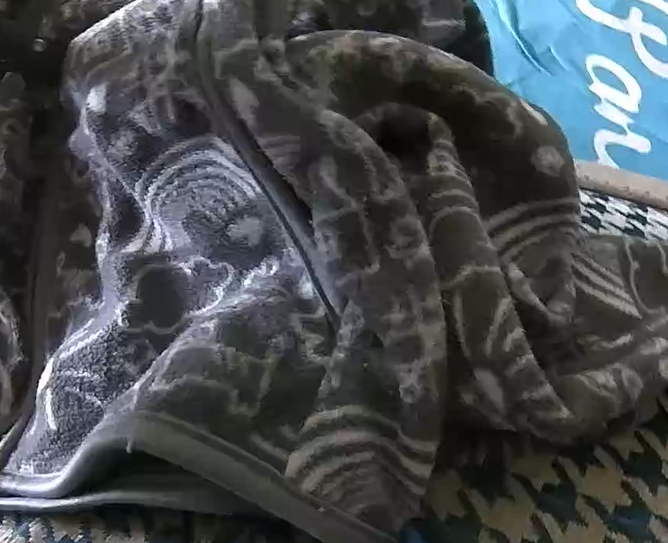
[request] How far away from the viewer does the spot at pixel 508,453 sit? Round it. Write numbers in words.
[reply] seven inches
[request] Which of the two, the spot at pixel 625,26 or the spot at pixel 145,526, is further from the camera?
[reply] the spot at pixel 625,26
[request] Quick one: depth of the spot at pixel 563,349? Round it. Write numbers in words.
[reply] six inches
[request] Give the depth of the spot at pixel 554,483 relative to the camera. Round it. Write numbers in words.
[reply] six inches
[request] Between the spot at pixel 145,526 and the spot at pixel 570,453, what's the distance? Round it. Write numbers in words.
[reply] five inches
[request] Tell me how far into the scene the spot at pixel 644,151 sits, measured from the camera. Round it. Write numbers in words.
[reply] thirteen inches
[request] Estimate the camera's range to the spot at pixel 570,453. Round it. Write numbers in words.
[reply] seven inches
